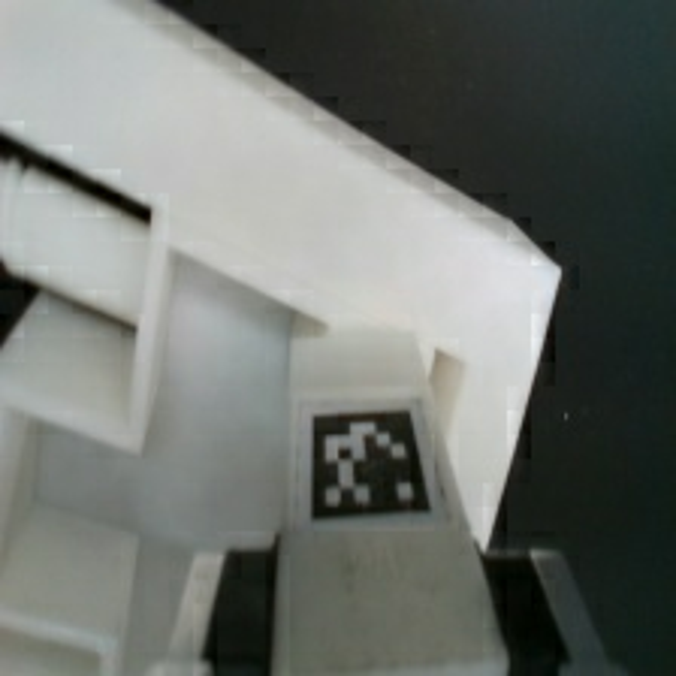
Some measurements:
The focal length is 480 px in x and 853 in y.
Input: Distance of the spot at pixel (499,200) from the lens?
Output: 6.0 in, roughly.
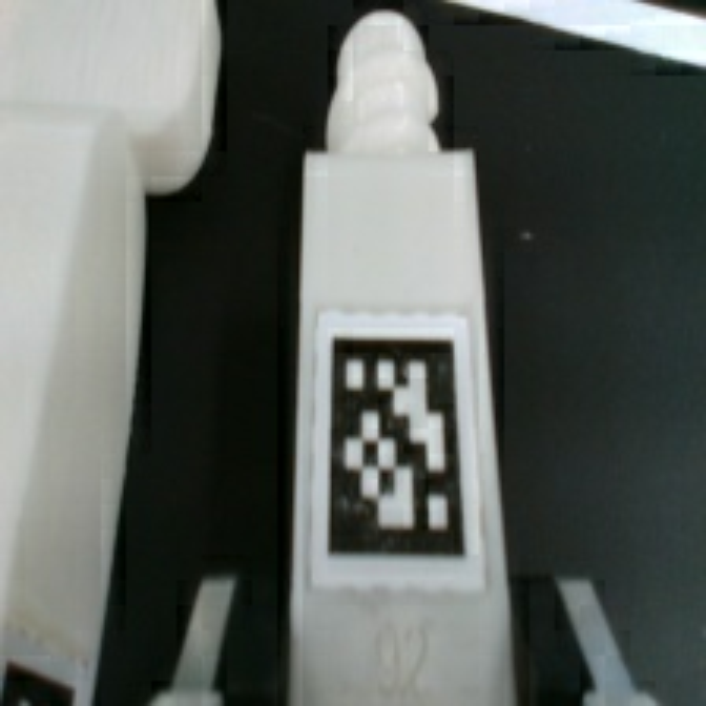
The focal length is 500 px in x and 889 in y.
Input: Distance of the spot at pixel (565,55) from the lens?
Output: 5.5 in, roughly.
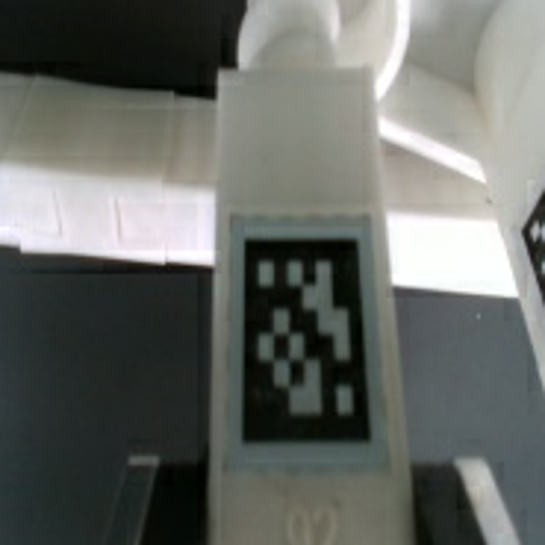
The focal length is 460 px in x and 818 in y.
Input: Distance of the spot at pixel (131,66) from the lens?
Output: 6.6 in, roughly.
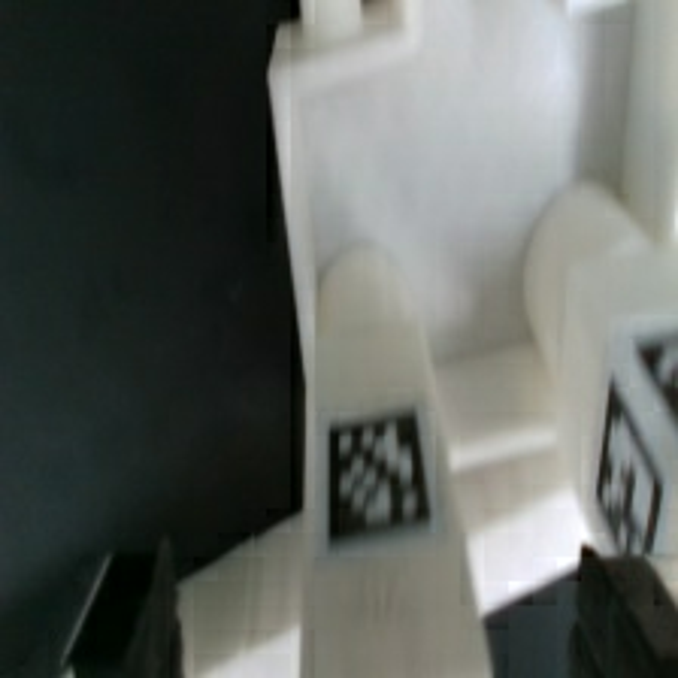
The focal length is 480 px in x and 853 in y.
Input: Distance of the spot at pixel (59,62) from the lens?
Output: 5.2 in, roughly.
